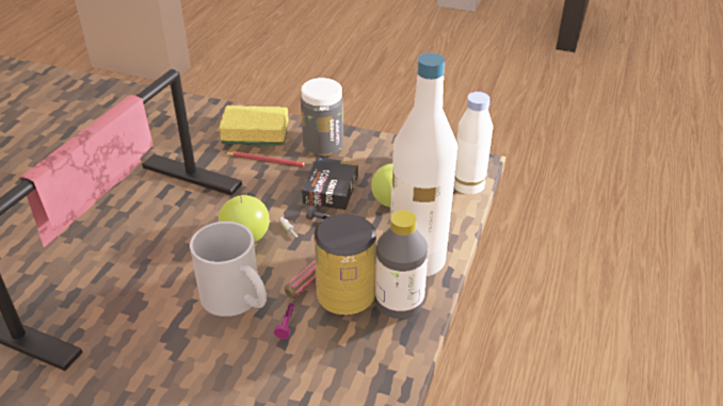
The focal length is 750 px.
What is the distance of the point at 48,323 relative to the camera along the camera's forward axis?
92.7 centimetres

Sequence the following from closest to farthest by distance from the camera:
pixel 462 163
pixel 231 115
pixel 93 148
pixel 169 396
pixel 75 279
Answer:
pixel 169 396 → pixel 93 148 → pixel 75 279 → pixel 462 163 → pixel 231 115

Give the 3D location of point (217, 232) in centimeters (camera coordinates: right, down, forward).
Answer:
(-18.0, 3.7, 94.1)

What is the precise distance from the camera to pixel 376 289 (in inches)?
36.63

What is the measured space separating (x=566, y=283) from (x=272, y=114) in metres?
1.312

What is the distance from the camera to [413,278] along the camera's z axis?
892 mm

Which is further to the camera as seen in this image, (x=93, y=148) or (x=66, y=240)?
(x=66, y=240)

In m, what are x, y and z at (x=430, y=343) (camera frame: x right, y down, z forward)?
(0.083, 0.170, 0.903)

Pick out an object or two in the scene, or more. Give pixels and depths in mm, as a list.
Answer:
- box (331, 183): 1099 mm
- screwdriver (301, 280): 958 mm
- bottle (472, 145): 1069 mm

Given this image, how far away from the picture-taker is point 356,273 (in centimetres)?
89.0

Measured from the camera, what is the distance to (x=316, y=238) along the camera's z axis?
0.888 m

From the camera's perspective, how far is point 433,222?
3.057 feet

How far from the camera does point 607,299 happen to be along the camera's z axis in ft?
7.152

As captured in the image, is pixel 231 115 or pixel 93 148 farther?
pixel 231 115

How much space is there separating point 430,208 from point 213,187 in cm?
36.7

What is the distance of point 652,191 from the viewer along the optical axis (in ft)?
8.447

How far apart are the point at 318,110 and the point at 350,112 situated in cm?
182.5

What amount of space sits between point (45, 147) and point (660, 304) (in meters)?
1.718
